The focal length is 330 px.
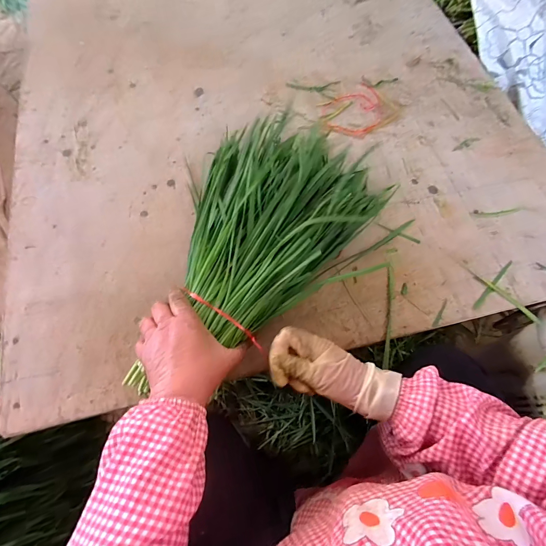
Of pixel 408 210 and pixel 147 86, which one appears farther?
pixel 147 86

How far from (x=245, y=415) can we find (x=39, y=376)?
404mm

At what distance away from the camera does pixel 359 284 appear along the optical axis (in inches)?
18.74

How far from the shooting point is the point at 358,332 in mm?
446

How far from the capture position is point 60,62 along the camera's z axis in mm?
599

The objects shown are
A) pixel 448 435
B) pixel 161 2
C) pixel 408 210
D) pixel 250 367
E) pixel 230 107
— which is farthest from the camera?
pixel 161 2

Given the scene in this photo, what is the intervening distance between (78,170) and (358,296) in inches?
19.04

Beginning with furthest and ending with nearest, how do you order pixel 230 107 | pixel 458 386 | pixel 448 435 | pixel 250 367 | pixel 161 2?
pixel 161 2 → pixel 230 107 → pixel 250 367 → pixel 458 386 → pixel 448 435

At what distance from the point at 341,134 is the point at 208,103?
251 mm

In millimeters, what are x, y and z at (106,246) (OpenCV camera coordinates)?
(-241, -38, 470)

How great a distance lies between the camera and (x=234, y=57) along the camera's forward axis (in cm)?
66.0

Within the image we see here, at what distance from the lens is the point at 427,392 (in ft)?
1.049

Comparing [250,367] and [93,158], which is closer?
[250,367]

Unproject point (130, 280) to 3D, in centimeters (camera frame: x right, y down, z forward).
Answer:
(-20.0, 1.0, 45.8)

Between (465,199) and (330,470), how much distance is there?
1.707ft

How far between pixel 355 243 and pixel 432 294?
0.442ft

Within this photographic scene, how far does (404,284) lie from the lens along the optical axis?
480 millimetres

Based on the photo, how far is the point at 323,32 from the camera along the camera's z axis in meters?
0.702

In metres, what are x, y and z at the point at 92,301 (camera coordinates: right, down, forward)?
(-0.244, 0.039, 0.440)

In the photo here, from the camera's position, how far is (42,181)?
0.509 metres

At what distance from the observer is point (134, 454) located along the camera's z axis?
0.256 meters

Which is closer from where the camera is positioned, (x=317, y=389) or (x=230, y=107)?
(x=317, y=389)

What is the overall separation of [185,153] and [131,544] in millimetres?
509
